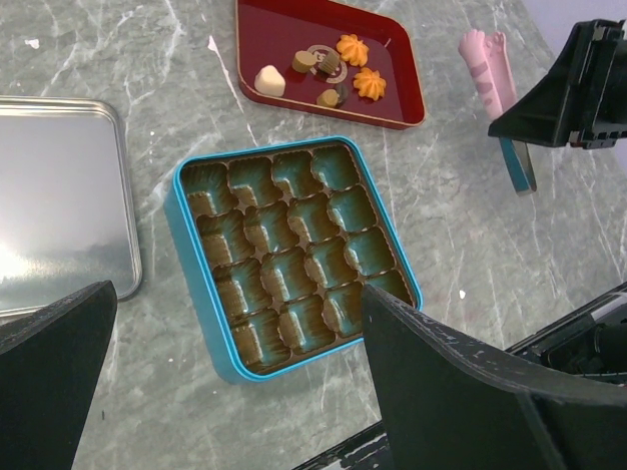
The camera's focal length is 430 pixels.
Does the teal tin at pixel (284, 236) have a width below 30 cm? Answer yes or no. yes
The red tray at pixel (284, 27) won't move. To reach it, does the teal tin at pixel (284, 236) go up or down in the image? up
